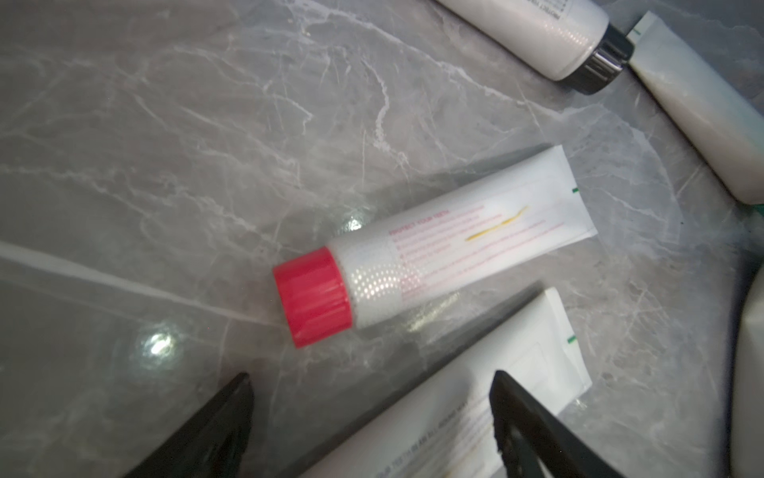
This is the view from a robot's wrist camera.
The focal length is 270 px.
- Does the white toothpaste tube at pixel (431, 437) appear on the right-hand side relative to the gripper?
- yes
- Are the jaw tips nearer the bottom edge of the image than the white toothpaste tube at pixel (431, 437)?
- no
